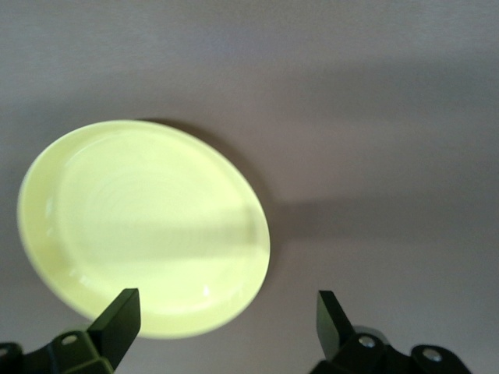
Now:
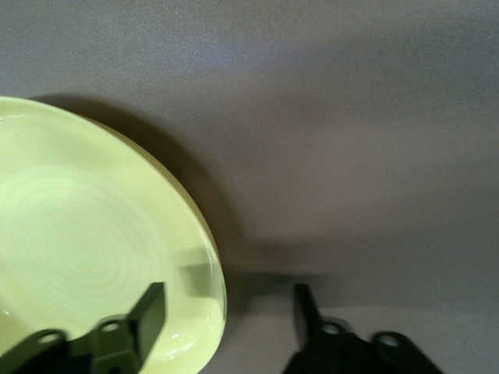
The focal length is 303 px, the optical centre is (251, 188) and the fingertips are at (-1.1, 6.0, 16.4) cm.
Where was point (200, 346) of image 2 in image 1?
[245, 286]
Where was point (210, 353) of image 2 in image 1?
[254, 289]
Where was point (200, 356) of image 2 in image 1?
[245, 293]
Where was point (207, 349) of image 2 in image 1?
[253, 287]
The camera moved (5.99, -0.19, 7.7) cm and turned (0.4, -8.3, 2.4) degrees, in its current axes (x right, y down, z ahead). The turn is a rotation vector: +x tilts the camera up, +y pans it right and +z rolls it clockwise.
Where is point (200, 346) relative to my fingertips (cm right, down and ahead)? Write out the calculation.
In image 1: (245, 286)
Lens distortion: small
Corrected for the turn = (245, 286) rotated by (-0.4, 8.3, -2.4) degrees = (293, 288)
Parallax in x = 293 − 200 = 93 px
Pixels from centre = 293 − 251 = 42 px
Depth = (focal length × move right − pixels from centre × move ahead) / parallax = (303 × 5.99 − 42 × 7.7) / 93 = (1814.97 − 323.4) / 93 = 1491.57 / 93 = 16.0 cm
Right of the camera = (x − centre x) × depth / focal length = (200 − 251) × 16.0 / 303 = -2.7 cm
Down from the camera = (y − centre y) × depth / focal length = (346 − 188) × 16.0 / 303 = 8.3 cm
From the fingertips = (right, down, depth) − fingertips = (-2.7, 8.3, 16.0) − (-1.1, 6.0, 16.4) = (-1.6, 2.3, -0.4) cm
Is that point where the fingertips would close? no
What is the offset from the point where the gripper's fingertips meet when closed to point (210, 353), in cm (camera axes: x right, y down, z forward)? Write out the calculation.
In image 1: (254, 289)
Lens distortion: small
Corrected for the turn = (254, 289) rotated by (-0.4, 8.3, -2.4) degrees = (303, 292)
Parallax in x = 303 − 210 = 93 px
Pixels from centre = 303 − 251 = 52 px
Depth = (focal length × move right − pixels from centre × move ahead) / parallax = (303 × 5.99 − 52 × 7.7) / 93 = (1814.97 − 400.4) / 93 = 1414.57 / 93 = 15.2 cm
Right of the camera = (x − centre x) × depth / focal length = (210 − 251) × 15.2 / 303 = -2.1 cm
Down from the camera = (y − centre y) × depth / focal length = (353 − 188) × 15.2 / 303 = 8.3 cm
From the fingertips = (right, down, depth) − fingertips = (-2.1, 8.3, 15.2) − (-1.1, 6.0, 16.4) = (-1.0, 2.3, -1.2) cm
Is that point where the fingertips would close? no
